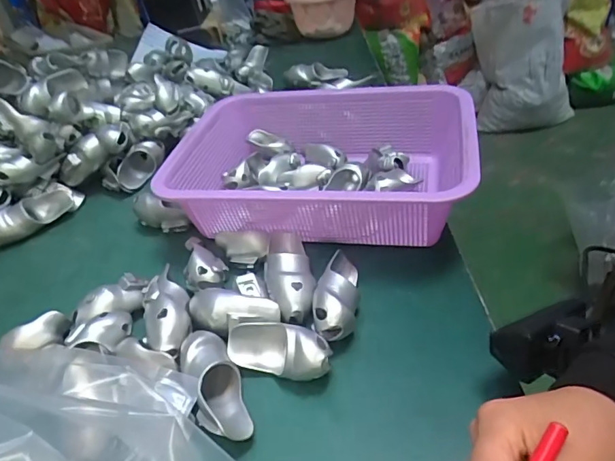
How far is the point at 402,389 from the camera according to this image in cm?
34.9

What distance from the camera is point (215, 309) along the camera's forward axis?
380 mm

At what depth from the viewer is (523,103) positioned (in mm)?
2049

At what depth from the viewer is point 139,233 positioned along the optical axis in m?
0.524

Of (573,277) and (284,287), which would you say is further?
(573,277)

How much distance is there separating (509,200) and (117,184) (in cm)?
141.7

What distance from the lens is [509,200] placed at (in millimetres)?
1652

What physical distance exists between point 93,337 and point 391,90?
0.398 meters

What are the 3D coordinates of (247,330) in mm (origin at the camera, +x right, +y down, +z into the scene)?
(-45, 76, 364)

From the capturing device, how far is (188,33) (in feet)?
3.316

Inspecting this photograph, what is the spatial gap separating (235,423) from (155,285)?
13.9 centimetres

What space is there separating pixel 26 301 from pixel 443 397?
38.7cm

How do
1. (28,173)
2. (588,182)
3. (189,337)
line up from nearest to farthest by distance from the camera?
(189,337) < (28,173) < (588,182)

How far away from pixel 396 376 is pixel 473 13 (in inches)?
88.44

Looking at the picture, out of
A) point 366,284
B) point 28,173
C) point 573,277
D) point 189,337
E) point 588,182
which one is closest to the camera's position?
point 189,337

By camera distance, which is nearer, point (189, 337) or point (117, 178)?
point (189, 337)

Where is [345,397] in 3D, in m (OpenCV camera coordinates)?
(0.028, 0.121, 0.347)

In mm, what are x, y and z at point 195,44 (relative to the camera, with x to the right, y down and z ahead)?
(-228, -379, 976)

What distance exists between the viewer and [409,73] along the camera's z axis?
2219 mm

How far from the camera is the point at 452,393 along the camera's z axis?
0.341 m

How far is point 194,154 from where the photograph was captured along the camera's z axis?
0.540 meters

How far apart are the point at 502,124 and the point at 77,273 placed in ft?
6.608
